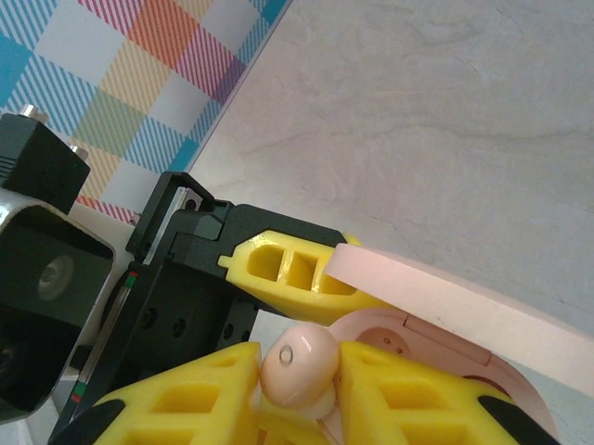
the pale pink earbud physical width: 1.7 cm.
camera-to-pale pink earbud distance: 8.0 cm.
